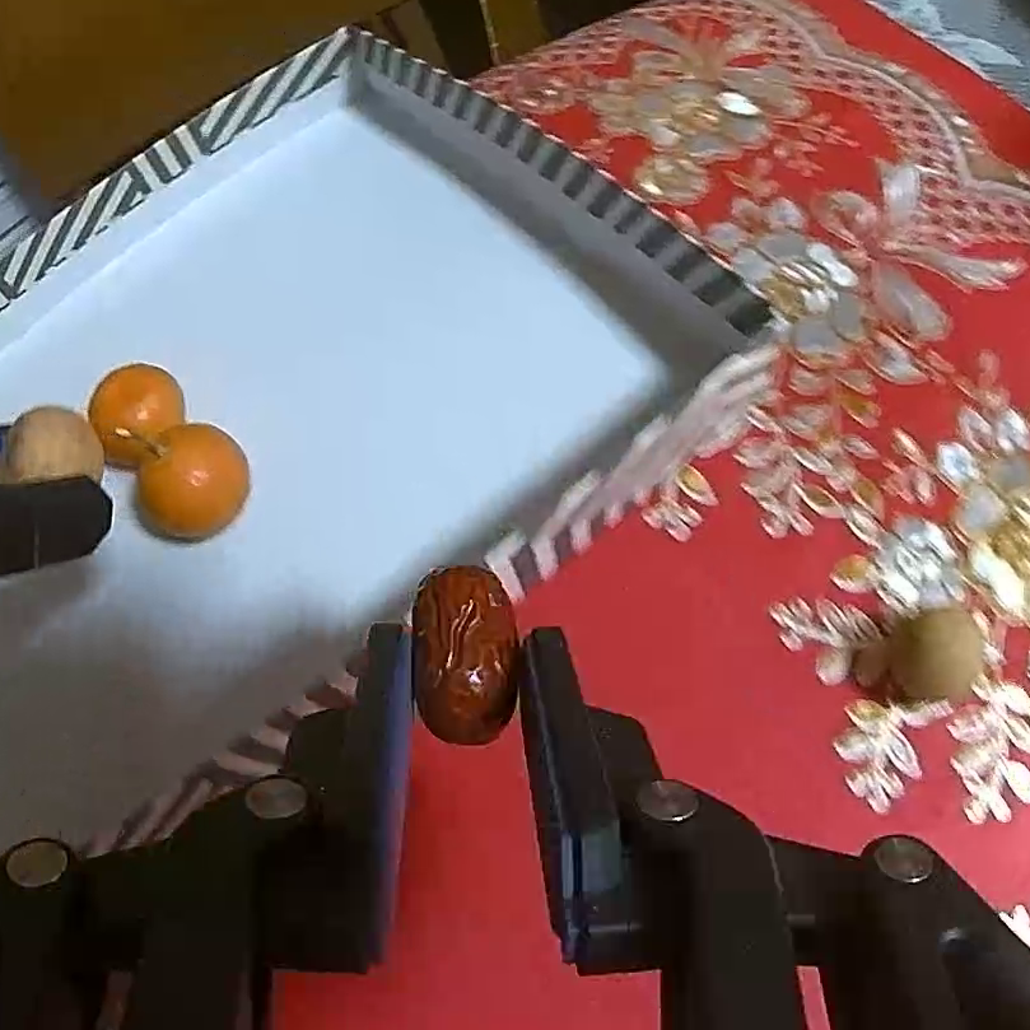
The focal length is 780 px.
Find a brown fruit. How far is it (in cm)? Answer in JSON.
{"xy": [47, 444], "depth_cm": 15.8}
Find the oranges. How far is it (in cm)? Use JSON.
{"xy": [194, 478], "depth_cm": 20.9}
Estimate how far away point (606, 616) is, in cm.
19.6
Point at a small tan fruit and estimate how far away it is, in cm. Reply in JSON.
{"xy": [936, 651], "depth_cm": 15.4}
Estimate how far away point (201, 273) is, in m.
0.289
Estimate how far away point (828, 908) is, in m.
0.063
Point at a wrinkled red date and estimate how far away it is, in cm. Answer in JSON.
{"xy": [469, 651], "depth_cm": 11.5}
